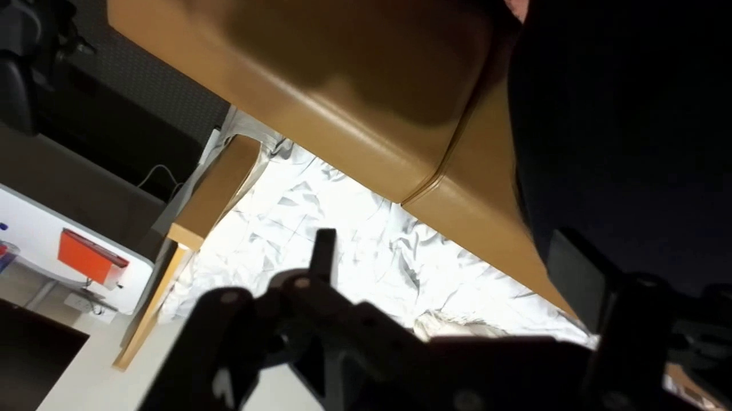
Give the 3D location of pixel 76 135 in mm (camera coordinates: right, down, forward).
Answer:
(-1618, -395, 2323)

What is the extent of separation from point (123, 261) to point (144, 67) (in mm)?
899

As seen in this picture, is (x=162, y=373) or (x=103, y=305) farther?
(x=103, y=305)

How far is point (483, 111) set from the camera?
740 mm

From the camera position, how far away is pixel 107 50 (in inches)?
72.91

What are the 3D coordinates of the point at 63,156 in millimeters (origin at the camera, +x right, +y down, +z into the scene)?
(-1604, -264, 2205)

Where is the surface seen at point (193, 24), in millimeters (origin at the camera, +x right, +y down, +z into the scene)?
(-259, -269, 620)

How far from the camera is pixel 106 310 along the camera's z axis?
1.937 m

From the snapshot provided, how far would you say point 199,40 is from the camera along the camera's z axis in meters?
0.639

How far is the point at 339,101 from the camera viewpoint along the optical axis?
0.672m

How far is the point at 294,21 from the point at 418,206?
0.375m

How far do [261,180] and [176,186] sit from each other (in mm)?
1589

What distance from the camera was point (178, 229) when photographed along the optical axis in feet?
2.502

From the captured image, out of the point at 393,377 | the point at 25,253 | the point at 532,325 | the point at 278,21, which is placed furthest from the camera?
the point at 25,253

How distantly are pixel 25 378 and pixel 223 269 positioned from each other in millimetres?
909

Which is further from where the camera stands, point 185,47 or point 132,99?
point 132,99

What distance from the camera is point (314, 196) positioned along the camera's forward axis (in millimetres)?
1048

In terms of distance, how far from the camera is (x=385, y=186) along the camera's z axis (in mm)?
777

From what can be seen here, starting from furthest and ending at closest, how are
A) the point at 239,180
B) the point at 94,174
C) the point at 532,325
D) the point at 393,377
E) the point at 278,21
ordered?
the point at 94,174 → the point at 532,325 → the point at 239,180 → the point at 278,21 → the point at 393,377

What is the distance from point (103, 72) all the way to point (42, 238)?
84.3cm

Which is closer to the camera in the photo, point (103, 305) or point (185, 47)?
point (185, 47)

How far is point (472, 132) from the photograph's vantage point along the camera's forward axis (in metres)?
0.728

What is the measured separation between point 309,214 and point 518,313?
2.133 ft
